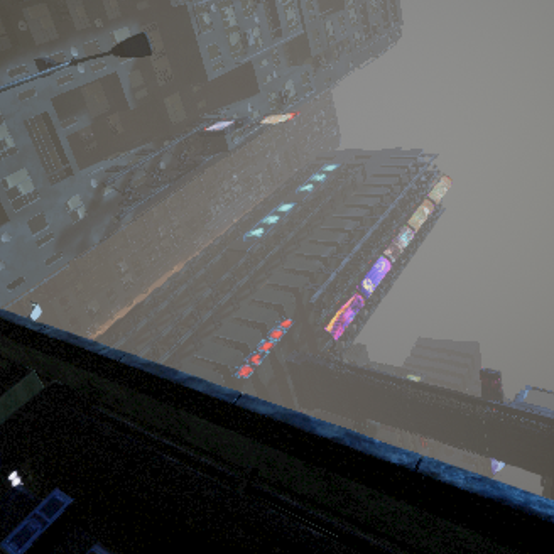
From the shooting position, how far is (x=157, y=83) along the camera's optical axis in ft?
132

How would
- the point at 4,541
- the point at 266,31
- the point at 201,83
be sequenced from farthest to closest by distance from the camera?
the point at 266,31
the point at 201,83
the point at 4,541

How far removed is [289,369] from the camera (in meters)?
53.9

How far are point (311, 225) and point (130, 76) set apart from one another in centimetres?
3108

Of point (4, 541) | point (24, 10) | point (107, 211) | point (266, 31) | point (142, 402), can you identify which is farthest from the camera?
point (266, 31)

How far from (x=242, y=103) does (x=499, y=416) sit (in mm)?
31433

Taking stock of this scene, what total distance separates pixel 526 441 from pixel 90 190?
36.5m

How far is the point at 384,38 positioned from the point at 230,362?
4910cm

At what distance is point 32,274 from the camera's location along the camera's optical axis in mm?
34231

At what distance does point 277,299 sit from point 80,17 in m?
31.6

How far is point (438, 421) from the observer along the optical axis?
1860 inches

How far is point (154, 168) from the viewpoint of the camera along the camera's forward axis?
38384 mm

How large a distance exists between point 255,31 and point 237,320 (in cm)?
2723

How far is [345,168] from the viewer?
2922 inches

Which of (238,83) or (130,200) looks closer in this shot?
(130,200)

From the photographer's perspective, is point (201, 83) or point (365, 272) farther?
point (365, 272)

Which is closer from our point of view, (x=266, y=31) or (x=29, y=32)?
(x=29, y=32)

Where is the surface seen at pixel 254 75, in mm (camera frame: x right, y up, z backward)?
(-2062, 17745, -45339)

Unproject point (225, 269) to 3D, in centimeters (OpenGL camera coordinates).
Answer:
(-608, 114, -6170)

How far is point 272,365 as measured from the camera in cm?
5585

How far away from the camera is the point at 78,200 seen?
3627 centimetres

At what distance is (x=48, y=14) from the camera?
32099 millimetres

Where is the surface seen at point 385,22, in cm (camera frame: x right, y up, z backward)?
(1461, 3454, -7072)
